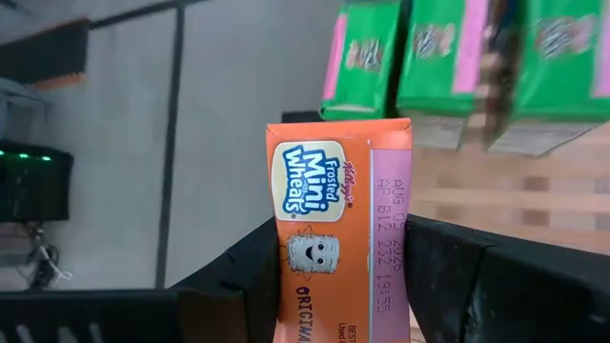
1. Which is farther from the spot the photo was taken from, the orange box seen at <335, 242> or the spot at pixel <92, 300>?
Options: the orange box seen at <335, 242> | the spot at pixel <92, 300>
the orange box seen at <335, 242>
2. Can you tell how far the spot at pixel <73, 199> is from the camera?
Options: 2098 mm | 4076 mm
2098 mm
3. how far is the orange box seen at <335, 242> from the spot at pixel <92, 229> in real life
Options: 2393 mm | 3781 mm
2393 mm
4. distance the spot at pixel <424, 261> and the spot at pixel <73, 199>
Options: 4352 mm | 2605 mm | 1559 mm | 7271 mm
2605 mm
